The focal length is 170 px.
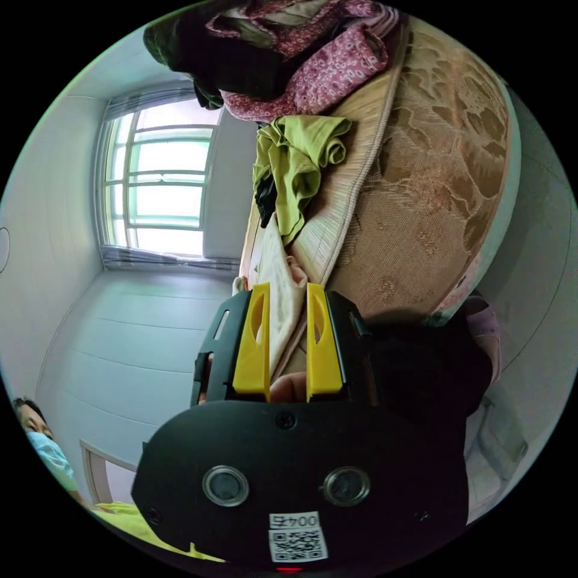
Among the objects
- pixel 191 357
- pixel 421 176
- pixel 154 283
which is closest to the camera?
pixel 421 176

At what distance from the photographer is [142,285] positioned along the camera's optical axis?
7.961 ft

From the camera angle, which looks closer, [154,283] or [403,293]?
[403,293]

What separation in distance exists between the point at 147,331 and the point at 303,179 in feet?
9.231

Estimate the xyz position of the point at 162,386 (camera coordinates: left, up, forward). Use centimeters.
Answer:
(156.2, -111.8, 150.6)

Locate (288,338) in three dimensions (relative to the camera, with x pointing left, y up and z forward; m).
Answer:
(0.004, -0.088, 0.337)

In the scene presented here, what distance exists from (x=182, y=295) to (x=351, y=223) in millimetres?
3117

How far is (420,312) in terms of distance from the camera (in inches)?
9.18

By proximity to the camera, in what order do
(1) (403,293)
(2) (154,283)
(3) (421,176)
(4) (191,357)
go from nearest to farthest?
(3) (421,176), (1) (403,293), (4) (191,357), (2) (154,283)

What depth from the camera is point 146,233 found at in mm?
2422

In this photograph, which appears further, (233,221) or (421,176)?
(233,221)

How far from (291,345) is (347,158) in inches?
13.64

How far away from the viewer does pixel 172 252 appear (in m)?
2.831

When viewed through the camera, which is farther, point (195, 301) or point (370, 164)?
point (195, 301)

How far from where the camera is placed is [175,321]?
7.291 ft

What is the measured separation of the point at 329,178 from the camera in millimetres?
229

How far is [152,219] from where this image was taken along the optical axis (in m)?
2.375

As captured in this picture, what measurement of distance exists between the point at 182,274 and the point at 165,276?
0.353 m

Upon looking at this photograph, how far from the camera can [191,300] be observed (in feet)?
8.567

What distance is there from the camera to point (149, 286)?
97.29 inches

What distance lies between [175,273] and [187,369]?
203.2cm

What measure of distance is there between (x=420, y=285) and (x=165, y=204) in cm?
366.1

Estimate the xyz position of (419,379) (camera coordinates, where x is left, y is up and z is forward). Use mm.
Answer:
(-140, -91, 135)
